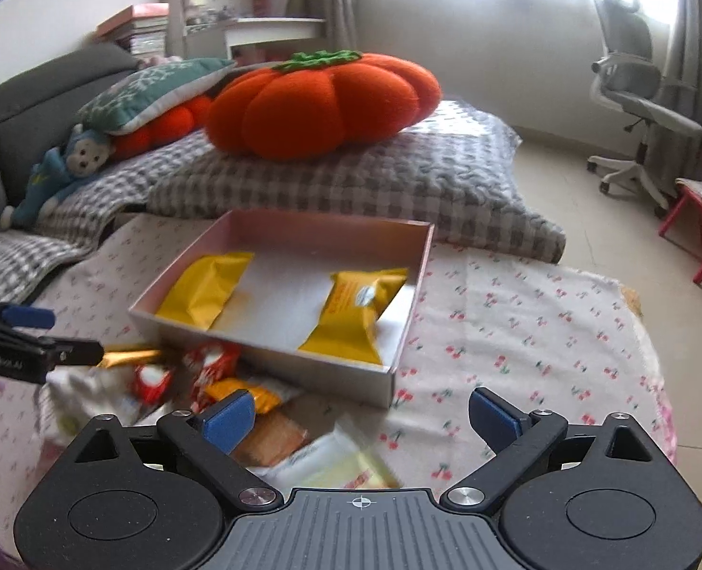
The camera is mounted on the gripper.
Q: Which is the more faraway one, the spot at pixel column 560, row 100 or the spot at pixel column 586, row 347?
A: The spot at pixel column 560, row 100 is farther.
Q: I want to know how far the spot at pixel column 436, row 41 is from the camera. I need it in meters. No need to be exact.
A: Around 1.7m.
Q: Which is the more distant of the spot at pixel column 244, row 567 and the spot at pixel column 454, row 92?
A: That would be the spot at pixel column 454, row 92.
